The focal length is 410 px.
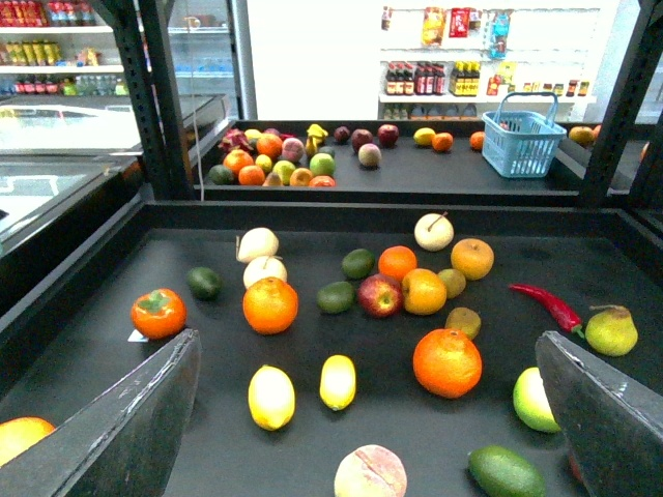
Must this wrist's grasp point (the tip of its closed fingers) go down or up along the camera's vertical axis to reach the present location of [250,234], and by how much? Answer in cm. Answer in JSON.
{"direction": "up", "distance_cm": 6.4}

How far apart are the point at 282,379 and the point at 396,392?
172 mm

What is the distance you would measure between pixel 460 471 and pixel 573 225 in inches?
29.57

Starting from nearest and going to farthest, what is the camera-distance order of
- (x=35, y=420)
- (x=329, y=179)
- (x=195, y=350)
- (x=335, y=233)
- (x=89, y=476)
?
(x=89, y=476)
(x=195, y=350)
(x=35, y=420)
(x=335, y=233)
(x=329, y=179)

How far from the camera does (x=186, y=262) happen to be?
0.943 m

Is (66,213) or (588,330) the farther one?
(66,213)

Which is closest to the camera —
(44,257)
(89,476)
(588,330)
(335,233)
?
(89,476)

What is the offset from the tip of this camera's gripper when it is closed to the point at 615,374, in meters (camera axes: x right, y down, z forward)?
(0.047, 0.001, -0.021)

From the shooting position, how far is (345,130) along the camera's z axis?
5.819ft

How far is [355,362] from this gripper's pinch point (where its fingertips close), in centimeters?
59.2

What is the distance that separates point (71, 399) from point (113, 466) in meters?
0.672

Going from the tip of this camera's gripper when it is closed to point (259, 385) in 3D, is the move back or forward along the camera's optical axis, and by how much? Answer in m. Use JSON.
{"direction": "forward", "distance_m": 0.466}

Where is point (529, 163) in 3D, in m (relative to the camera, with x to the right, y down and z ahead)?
(0.663, -0.302, 1.372)

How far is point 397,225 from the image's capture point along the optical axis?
3.415 ft

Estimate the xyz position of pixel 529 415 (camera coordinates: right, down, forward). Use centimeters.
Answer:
(26.4, 21.6, 54.5)

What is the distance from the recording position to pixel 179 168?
1.053 metres

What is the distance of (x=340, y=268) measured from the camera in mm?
913

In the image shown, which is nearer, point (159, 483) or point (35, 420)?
point (159, 483)

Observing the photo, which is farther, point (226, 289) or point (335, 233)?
point (335, 233)

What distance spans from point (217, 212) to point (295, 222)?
0.202 meters

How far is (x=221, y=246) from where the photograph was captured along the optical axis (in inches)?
39.48

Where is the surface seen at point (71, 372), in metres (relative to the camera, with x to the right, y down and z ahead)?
(-0.417, 0.191, 0.657)

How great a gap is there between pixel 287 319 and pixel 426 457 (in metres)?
0.304

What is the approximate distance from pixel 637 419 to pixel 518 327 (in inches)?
28.82

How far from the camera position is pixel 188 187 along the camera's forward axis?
1.083 metres

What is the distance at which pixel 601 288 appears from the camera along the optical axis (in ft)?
2.747

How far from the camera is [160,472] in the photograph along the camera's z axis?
0.085 metres
